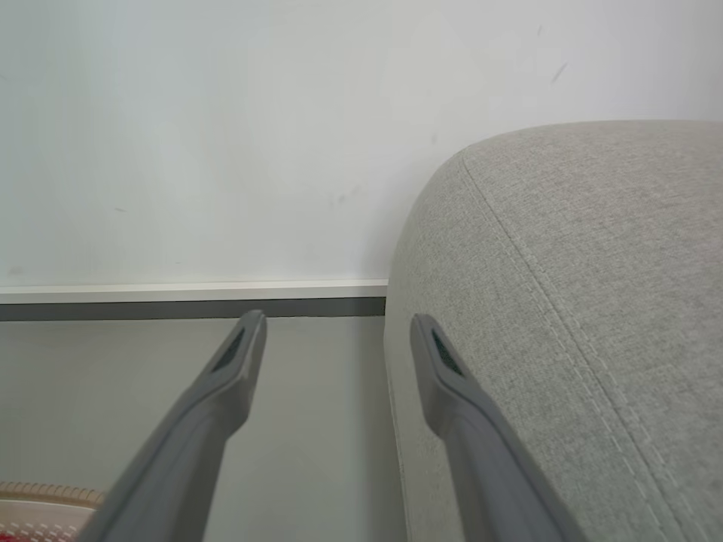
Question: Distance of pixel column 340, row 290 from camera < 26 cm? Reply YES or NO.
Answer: NO

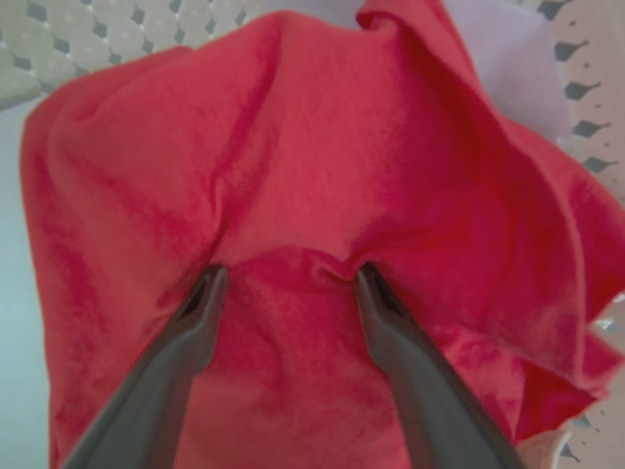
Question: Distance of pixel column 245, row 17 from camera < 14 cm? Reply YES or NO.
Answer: YES

